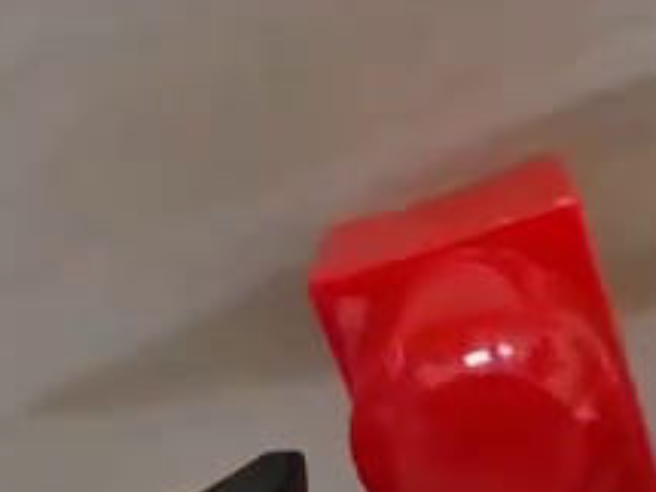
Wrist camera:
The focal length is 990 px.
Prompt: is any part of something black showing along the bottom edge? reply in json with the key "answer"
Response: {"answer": "yes"}

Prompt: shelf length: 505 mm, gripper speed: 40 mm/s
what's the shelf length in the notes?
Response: 505 mm

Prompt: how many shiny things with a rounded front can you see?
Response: there's just one.

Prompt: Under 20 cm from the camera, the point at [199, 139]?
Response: yes

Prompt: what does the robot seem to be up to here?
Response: probably reaching for an object

